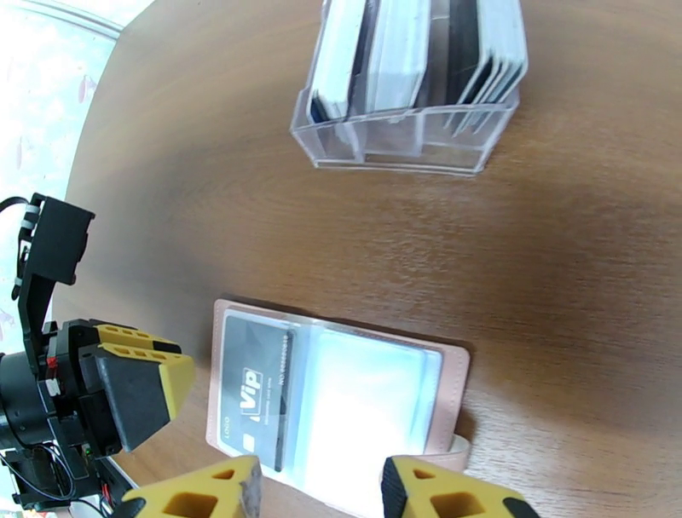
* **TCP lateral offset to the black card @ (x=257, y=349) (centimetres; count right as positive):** -5
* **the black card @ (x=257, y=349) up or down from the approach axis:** down
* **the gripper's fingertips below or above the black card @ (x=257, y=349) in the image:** below
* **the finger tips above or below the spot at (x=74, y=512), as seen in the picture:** above
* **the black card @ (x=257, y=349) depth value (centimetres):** 20
